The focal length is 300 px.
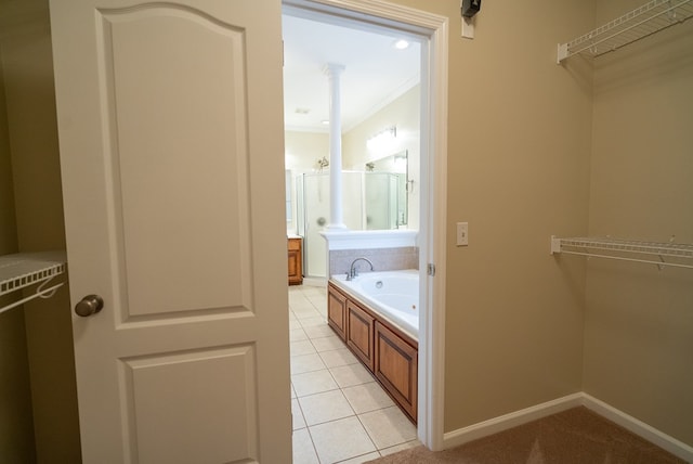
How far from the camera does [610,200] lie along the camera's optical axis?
1.71 m

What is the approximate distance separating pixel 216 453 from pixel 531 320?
5.58ft

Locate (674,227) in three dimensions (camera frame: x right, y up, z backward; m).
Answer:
(1.61, 0.02, -1.46)

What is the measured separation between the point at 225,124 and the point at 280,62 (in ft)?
1.03

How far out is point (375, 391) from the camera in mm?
2102

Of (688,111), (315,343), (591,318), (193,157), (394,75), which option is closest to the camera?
(193,157)

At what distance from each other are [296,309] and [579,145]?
10.8 feet

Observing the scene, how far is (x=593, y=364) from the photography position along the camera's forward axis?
1832 millimetres

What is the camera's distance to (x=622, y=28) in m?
1.54

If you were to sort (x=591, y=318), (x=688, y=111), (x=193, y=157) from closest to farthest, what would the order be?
(x=193, y=157) < (x=688, y=111) < (x=591, y=318)

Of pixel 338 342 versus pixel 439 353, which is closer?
pixel 439 353

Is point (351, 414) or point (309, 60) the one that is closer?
point (351, 414)

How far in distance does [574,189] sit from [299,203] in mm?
4150

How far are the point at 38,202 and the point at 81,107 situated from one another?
444mm

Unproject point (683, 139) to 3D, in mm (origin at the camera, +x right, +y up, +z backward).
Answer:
(1605, 441, -1415)

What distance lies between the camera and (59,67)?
3.01 ft

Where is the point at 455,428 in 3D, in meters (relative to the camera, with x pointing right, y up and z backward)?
(0.58, -1.05, -1.58)

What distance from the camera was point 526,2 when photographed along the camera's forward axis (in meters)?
1.56

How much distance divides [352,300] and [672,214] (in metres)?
2.05

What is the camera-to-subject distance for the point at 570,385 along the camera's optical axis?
6.10 ft

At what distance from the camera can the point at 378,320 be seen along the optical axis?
7.00 feet

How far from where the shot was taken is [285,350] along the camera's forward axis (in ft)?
3.86

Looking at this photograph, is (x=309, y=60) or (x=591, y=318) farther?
(x=309, y=60)
